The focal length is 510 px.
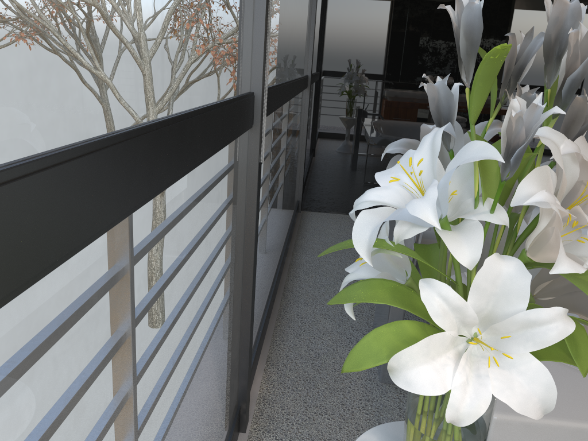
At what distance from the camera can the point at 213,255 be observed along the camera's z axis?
236 centimetres

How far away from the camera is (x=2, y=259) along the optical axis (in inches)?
13.4

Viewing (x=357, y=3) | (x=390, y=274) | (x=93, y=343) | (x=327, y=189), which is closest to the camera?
(x=390, y=274)

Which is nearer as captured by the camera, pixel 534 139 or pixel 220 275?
pixel 220 275

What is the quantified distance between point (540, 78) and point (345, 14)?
4.99ft

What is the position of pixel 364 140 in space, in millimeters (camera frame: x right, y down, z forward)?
(557, -589, 4001)

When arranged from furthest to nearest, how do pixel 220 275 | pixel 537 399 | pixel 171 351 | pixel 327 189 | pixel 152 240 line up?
1. pixel 327 189
2. pixel 152 240
3. pixel 220 275
4. pixel 171 351
5. pixel 537 399

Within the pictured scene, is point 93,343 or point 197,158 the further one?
point 93,343

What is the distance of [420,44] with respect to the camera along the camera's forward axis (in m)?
3.77

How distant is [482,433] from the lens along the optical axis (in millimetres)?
801

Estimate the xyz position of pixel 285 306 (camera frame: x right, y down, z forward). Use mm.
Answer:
(-44, 455, 2533)

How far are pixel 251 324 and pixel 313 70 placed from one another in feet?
9.00

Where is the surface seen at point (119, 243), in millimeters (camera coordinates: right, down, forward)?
(-1107, 179, 3223)

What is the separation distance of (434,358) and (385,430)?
452 mm

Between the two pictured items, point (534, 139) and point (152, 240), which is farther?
point (534, 139)

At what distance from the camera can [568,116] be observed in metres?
0.74

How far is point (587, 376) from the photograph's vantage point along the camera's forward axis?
3.93 ft

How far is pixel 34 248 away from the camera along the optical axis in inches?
14.9

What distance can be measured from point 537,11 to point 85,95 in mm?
3215

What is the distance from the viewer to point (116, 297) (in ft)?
10.8

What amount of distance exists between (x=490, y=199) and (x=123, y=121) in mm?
1370

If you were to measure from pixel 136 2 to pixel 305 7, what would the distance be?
5.09 metres

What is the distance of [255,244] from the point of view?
4.86 ft
